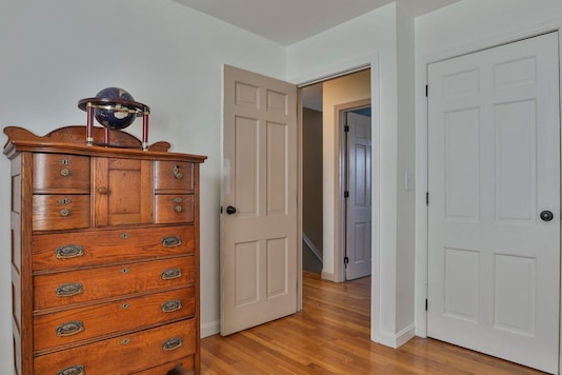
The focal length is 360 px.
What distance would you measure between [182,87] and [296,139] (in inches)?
43.0

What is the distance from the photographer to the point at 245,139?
2829mm

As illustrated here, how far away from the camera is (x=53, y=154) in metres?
1.57

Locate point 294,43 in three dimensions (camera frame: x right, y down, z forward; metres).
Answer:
(0.12, -1.29, 3.27)

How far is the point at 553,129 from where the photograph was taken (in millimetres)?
2191

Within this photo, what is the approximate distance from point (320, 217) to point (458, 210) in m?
3.08

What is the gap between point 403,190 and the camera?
8.59 ft

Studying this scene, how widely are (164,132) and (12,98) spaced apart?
86cm

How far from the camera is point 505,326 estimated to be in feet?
7.69

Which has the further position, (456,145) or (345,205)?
(345,205)

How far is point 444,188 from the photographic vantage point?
8.66ft

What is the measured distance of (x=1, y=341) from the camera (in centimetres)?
184

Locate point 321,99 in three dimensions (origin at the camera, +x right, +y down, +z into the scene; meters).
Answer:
(0.59, -1.28, 5.29)

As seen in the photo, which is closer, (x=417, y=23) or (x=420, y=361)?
(x=420, y=361)

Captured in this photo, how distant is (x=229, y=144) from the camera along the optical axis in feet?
8.90

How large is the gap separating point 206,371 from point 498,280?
1989 millimetres

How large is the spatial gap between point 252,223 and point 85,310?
141cm

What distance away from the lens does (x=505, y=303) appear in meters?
2.35

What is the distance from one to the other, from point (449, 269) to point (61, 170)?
253 centimetres

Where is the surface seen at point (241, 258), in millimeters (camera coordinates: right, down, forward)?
(-312, 560, 2781)

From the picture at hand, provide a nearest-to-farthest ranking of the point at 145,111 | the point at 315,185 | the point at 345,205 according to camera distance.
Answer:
the point at 145,111 → the point at 345,205 → the point at 315,185

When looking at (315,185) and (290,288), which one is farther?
(315,185)

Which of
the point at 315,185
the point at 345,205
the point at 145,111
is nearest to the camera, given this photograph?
the point at 145,111
